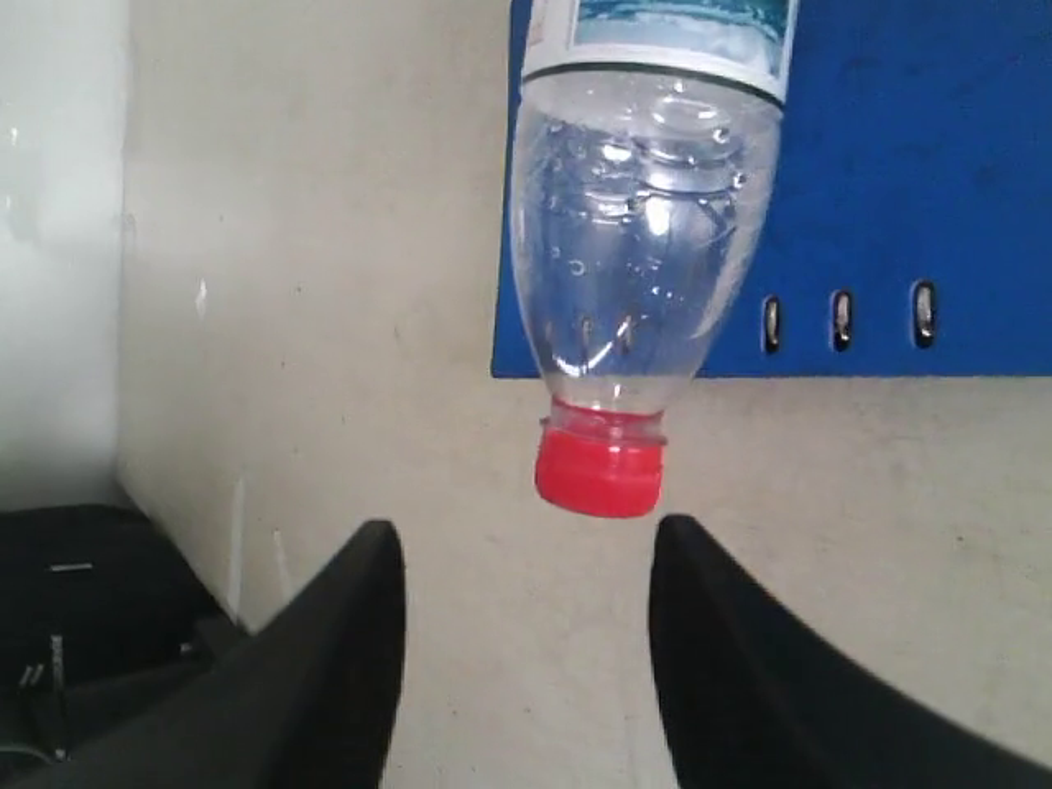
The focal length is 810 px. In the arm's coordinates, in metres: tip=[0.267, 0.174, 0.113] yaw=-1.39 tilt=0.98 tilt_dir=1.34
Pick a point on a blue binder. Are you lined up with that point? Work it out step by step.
Blue binder: pixel (914, 171)
Going straight down, the gripper lands at: (932, 496)
Error right in the image ≈ -0.001 m
Error up in the image ≈ 0.075 m
Image right, in the arm's axes = (cos(yaw), sin(yaw)) = (cos(-1.39), sin(-1.39)) = (0.180, -0.984)
Image up, in the arm's axes = (-sin(yaw), cos(yaw)) = (0.984, 0.180)
Move = error right * image right + error up * image up = -0.001 * (0.180, -0.984) + 0.075 * (0.984, 0.180) = (0.074, 0.014) m
New position = tip + move = (0.267, 0.174) + (0.074, 0.014) = (0.341, 0.188) m
Distance to move = sqrt(0.074^2 + 0.014^2) = 0.075 m
Lined up (within 0.02 m)? 0.075 >= 0.02, so no
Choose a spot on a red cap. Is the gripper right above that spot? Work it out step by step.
Red cap: pixel (600, 477)
Going straight down, the gripper lands at: (932, 496)
Error right in the image ≈ -0.037 m
Error up in the image ≈ 0.005 m
Image right, in the arm's axes = (cos(yaw), sin(yaw)) = (cos(-1.39), sin(-1.39)) = (0.180, -0.984)
Image up, in the arm's axes = (-sin(yaw), cos(yaw)) = (0.984, 0.180)
Move = error right * image right + error up * image up = -0.037 * (0.180, -0.984) + 0.005 * (0.984, 0.180) = (-0.002, 0.037) m
New position = tip + move = (0.267, 0.174) + (-0.002, 0.037) = (0.265, 0.211) m
Distance to move = sqrt((-0.002)^2 + 0.037^2) = 0.037 m
Lined up (within 0.02 m)? 0.037 >= 0.02, so no
